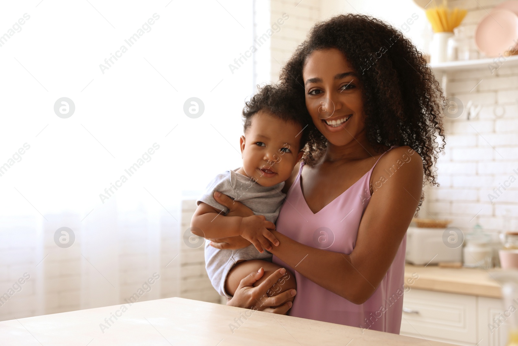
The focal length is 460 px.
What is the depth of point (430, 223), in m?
3.084
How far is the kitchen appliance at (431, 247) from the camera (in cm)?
301.6
